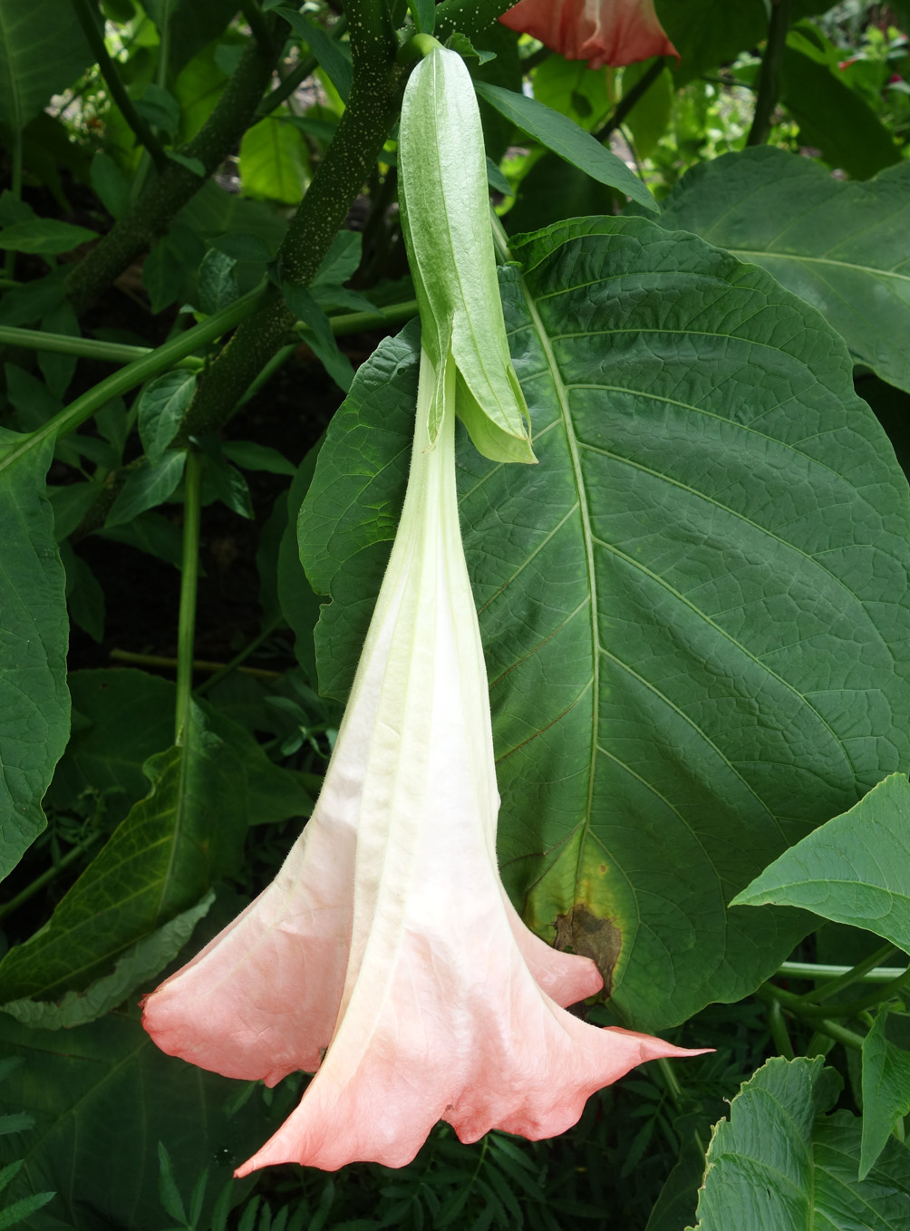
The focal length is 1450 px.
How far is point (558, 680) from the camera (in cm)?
40.9
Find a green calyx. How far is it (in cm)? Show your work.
Position in the image: (457, 256)
Endpoints: (420, 34), (494, 460)
Size in pixels = √((494 - 420)² + (460 - 34)²) = 432 px
Physical size ≈ 10.6 cm
Depth = focal length × physical size / size in pixels = 1450 × 10.6 / 432 = 35.6 cm
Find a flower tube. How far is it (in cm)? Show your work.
Position in the image: (401, 880)
Endpoints: (384, 1156), (445, 53)
Size in pixels = √((445 - 384)² + (1156 - 53)²) = 1105 px
Physical size ≈ 26.7 cm
Depth = focal length × physical size / size in pixels = 1450 × 26.7 / 1105 = 35.0 cm
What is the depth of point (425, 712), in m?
0.349
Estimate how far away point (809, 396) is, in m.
0.411
